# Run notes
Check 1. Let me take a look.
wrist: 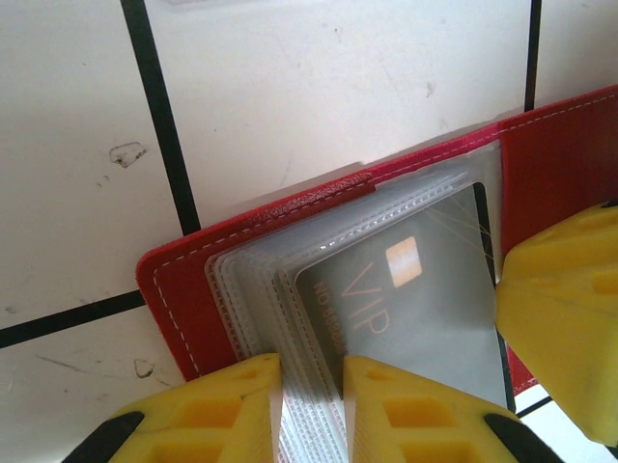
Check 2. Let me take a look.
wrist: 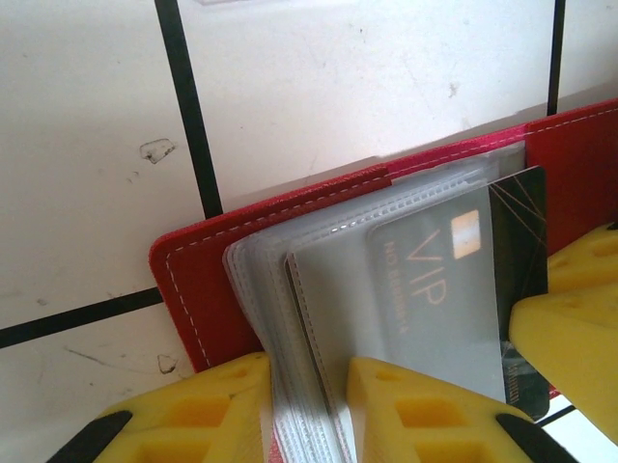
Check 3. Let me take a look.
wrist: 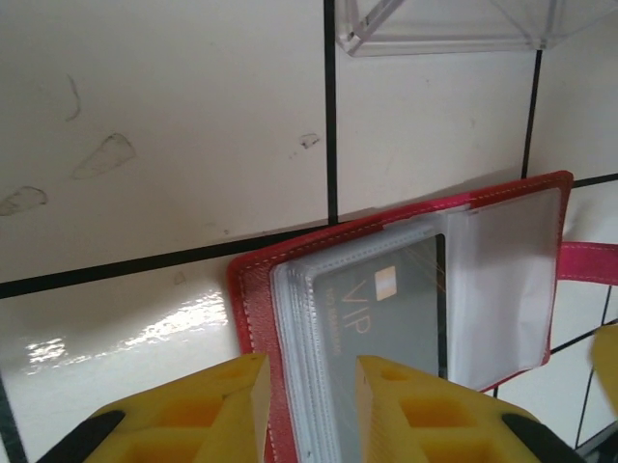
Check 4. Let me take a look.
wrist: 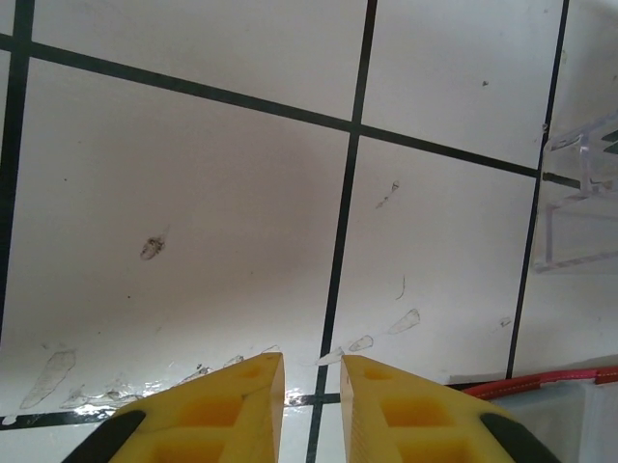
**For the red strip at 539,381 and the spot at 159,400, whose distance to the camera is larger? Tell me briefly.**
The farther one is the red strip at 539,381.

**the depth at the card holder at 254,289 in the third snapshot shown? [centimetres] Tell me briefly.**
About 11.5 cm from the camera.

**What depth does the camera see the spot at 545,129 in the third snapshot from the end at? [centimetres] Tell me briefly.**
Close to 10.6 cm.

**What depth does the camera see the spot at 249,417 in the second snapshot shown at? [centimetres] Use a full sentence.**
The camera is 6.3 cm from the spot at 249,417 in the second snapshot shown.

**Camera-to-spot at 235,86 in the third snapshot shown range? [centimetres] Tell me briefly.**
The depth is 10.4 cm.

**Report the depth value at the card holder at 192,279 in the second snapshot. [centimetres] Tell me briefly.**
Depth: 8.1 cm.

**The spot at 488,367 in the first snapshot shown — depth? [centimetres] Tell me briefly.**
It's about 11.4 cm away.

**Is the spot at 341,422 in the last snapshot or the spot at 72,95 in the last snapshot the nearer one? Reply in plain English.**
The spot at 72,95 in the last snapshot, by the look of it.

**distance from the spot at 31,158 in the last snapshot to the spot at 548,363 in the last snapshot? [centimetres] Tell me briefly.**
That's roughly 23.2 cm.

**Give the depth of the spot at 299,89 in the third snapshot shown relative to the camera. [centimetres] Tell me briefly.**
That's 11.3 cm.

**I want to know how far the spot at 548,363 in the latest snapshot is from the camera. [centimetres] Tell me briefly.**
Around 19.1 cm.

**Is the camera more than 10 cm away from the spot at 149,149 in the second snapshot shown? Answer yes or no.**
no

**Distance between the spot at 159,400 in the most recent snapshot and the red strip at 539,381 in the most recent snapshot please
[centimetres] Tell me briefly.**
Estimated: 18.6 cm.

